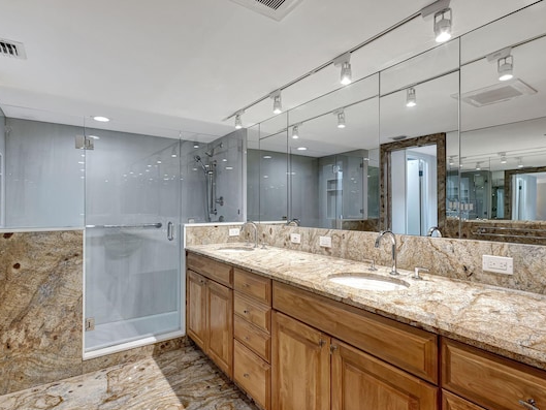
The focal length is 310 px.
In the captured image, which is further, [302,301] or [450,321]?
[302,301]

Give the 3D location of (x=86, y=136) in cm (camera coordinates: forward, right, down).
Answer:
(331, -197, -72)

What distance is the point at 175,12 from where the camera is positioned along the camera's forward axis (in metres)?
1.55

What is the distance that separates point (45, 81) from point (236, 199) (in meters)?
2.02

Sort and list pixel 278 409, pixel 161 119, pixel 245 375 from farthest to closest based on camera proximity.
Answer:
pixel 161 119
pixel 245 375
pixel 278 409

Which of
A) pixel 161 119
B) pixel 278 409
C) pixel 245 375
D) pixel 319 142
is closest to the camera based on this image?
pixel 278 409

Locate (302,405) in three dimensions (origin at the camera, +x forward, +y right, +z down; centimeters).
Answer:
(160, 16, 105)

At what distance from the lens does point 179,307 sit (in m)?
3.27

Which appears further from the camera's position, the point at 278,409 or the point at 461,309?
the point at 278,409

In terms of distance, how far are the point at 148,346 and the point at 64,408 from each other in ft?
2.64

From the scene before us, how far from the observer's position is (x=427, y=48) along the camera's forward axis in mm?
1782

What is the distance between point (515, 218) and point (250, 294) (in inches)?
61.7

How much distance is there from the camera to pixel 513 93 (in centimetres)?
152

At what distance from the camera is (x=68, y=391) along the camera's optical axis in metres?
2.45

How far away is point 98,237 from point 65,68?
1947 mm

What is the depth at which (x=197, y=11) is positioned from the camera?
1536mm

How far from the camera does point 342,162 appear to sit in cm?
242

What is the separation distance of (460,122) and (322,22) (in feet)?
3.12

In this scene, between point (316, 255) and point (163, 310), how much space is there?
197 cm

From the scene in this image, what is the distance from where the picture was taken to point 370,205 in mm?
2150

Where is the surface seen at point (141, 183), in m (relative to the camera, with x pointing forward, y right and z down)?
(3.63, -1.52, -0.25)

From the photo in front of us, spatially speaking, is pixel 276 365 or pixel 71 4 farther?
pixel 276 365

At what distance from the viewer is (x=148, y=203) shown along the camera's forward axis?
357 cm
